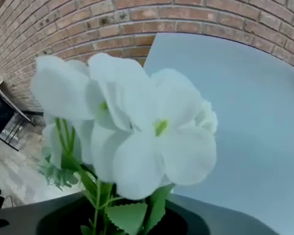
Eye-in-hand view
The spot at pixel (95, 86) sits 66 mm from the camera.
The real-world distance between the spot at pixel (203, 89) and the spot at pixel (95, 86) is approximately 209 mm.
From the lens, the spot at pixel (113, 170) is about 58 mm away.
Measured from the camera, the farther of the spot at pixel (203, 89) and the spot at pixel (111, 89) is the spot at pixel (203, 89).
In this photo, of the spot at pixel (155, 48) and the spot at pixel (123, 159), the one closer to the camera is the spot at pixel (123, 159).
